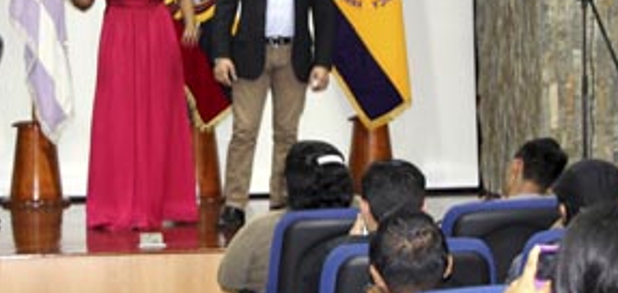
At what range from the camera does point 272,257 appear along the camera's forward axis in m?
4.24

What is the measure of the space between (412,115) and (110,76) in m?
2.95

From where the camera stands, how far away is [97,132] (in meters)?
7.34

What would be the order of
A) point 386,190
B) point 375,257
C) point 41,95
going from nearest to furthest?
point 375,257 < point 386,190 < point 41,95

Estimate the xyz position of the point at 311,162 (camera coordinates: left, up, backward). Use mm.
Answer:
(-6, -46, -4601)

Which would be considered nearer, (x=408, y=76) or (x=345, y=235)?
(x=345, y=235)

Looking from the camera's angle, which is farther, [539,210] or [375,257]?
[539,210]

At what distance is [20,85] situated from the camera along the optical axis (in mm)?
9462

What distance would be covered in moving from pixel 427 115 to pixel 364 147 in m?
0.91

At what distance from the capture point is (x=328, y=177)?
15.0ft

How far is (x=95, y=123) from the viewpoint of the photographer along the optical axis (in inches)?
289

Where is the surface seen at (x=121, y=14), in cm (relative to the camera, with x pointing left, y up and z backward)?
(85, 60, -730)

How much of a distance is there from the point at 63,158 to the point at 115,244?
3103mm

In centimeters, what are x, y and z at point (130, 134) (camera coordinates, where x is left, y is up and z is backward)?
(81, 5, -732)

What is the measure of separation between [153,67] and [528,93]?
244cm

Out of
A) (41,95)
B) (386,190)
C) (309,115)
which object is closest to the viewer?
(386,190)

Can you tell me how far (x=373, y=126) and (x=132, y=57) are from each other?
6.69 feet

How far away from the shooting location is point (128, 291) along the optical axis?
6.15 meters

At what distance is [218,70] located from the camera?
7.18m

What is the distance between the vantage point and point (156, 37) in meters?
7.30

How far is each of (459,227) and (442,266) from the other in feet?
3.48

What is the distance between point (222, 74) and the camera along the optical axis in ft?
23.6

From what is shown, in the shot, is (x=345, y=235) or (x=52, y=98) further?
(x=52, y=98)
